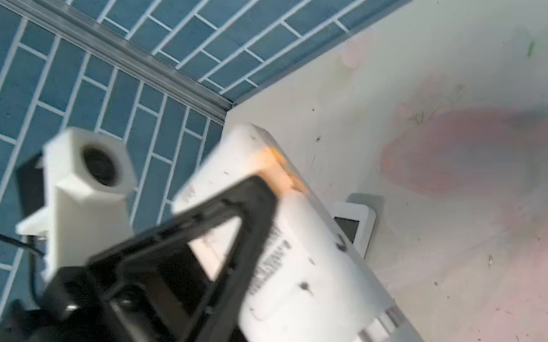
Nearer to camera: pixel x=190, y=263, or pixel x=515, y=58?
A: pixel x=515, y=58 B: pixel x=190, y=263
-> B: pixel x=190, y=263
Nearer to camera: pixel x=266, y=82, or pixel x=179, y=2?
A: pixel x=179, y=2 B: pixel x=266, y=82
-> A: pixel x=179, y=2
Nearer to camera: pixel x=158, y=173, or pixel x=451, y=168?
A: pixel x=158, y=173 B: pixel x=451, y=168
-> B: pixel x=451, y=168
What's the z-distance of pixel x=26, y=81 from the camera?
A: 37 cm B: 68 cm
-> B: 68 cm
